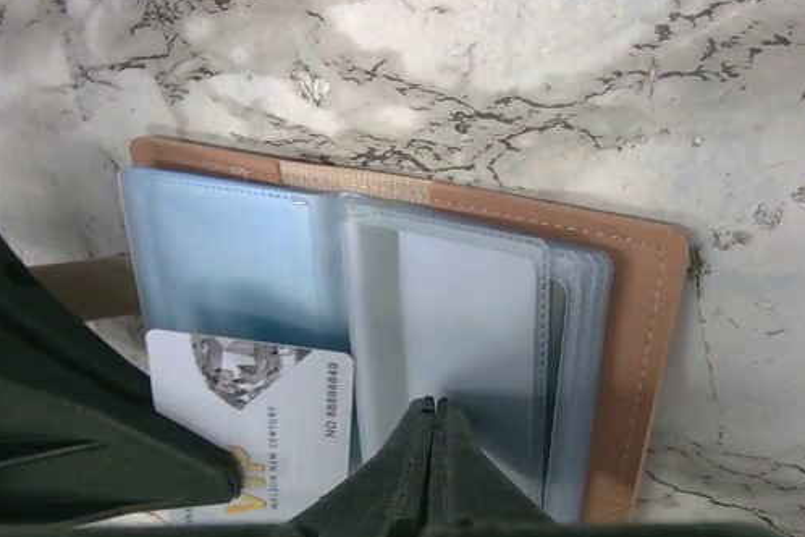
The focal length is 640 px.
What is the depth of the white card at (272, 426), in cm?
18.1
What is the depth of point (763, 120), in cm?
10.7
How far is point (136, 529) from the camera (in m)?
0.034
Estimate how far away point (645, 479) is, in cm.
14.8
